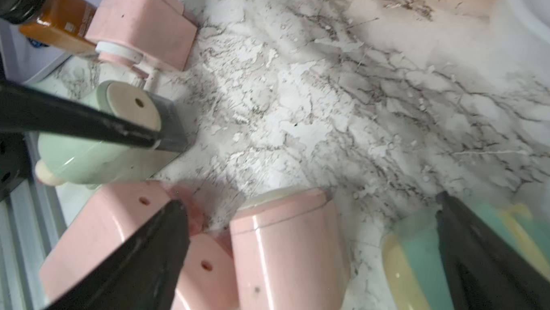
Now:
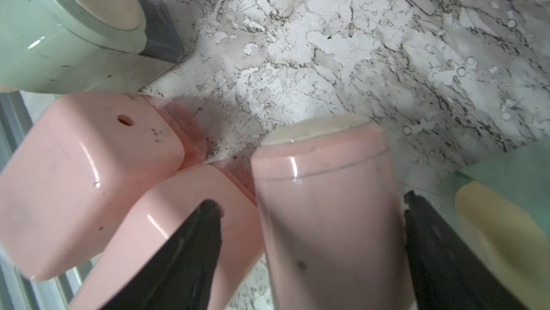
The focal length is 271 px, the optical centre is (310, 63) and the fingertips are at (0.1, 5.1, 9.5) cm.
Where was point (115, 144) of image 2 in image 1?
[137, 219]
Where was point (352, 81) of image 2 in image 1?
[313, 158]
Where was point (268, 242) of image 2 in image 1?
[238, 282]
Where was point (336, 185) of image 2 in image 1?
[278, 233]
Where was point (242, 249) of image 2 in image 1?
[225, 298]
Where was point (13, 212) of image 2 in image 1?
[61, 277]
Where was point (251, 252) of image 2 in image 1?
[231, 300]
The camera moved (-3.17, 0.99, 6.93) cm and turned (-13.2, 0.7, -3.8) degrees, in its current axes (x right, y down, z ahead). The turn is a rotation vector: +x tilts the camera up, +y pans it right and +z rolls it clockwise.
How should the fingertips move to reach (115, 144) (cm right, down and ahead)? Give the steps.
Same point in image 1: (137, 219)
Lens distortion: small, but non-square pixels can throw off triangulation
Depth ≈ 12.3 cm
Right of the camera ≈ -8.8 cm
Down from the camera ≈ 3.4 cm
Offset = (right, down, depth) − fingertips = (-8.8, 3.4, 12.3) − (0.1, 5.1, 9.5) = (-8.9, -1.7, 2.8) cm
Between the fingers? no
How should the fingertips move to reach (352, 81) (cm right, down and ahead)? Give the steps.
Same point in image 1: (313, 158)
Lens distortion: small
With the camera's turn undone = (313, 158) rotated by (13.2, -0.7, 3.8) degrees = (306, 92)
Disparity in x = 306 − 352 = -46 px
Pixels from centre = 306 − 310 = -4 px
Depth = (focal length × move right − pixels from centre × move ahead) / disparity = (271 × (-3.17) − (-4) × 6.93) / (-46) = (-859.07 − (-27.72)) / (-46) = -831.35 / (-46) = 18.1 cm
Right of the camera = (x − centre x) × depth / focal length = (352 − 310) × 18.1 / 271 = 2.8 cm
Down from the camera = (y − centre y) × depth / focal length = (81 − 63) × 18.1 / 271 = 1.2 cm
Offset = (right, down, depth) − fingertips = (2.8, 1.2, 18.1) − (0.1, 5.1, 9.5) = (2.7, -3.9, 8.6) cm
Between the fingers? no
